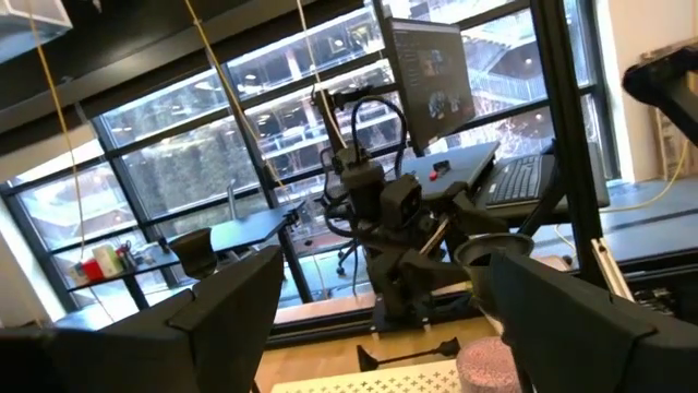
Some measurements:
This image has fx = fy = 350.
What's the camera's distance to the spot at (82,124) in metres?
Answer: Around 3.56 metres.
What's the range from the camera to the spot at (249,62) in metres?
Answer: Around 3.29 metres.
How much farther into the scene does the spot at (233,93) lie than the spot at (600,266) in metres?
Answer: Around 2.80 metres.
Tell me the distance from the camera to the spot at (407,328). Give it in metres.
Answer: Around 0.70 metres.
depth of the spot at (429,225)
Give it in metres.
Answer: Around 0.47 metres.
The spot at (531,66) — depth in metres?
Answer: Around 3.04 metres.
